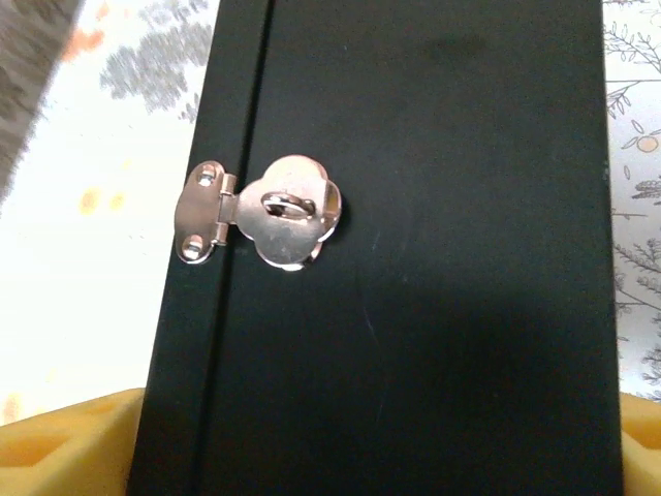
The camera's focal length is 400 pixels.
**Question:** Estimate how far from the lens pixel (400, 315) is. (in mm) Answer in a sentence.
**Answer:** Looking through the camera, pixel (400, 315) is about 69 mm away.

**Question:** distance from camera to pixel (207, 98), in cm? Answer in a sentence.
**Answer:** Pixel (207, 98) sits 9.1 cm from the camera.

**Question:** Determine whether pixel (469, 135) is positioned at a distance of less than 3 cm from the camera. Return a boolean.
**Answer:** false

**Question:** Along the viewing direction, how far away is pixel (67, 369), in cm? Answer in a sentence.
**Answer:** Pixel (67, 369) has a depth from the camera of 35.1 cm.

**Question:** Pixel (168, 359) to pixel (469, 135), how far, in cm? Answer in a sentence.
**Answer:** In the real scene, pixel (168, 359) and pixel (469, 135) are separated by 7.0 cm, point to point.

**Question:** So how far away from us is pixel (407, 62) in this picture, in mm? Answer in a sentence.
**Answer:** Pixel (407, 62) sits 79 mm from the camera.

